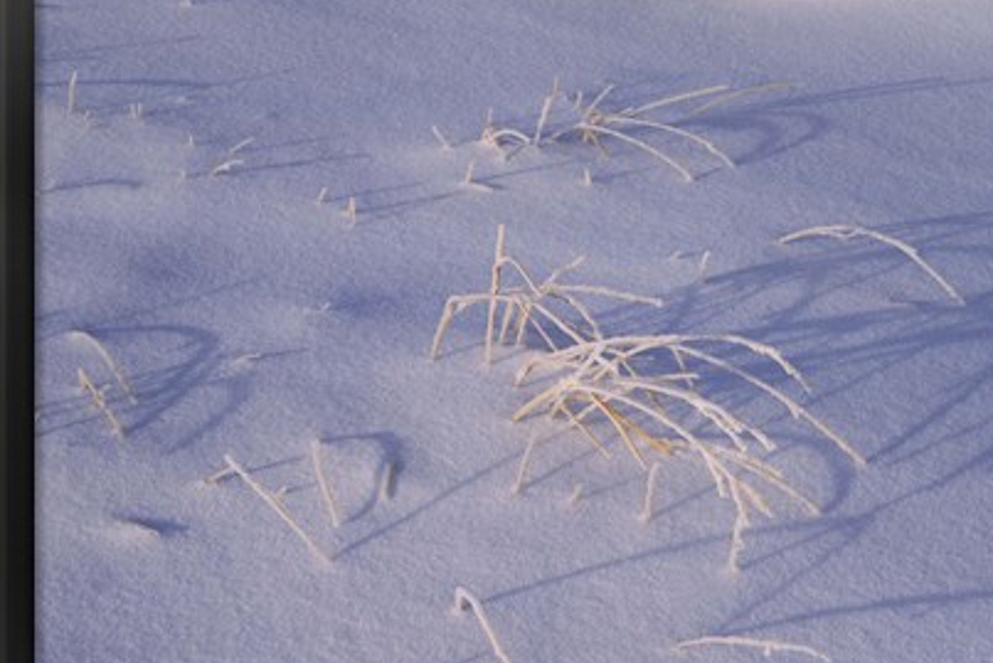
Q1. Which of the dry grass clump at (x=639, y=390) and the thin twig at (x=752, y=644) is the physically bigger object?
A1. the dry grass clump

